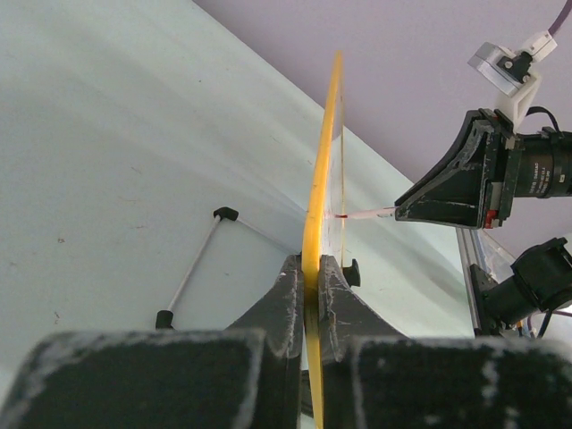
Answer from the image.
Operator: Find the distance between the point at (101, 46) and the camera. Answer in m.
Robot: Maybe 0.460 metres.
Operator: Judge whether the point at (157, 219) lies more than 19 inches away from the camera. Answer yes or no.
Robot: no
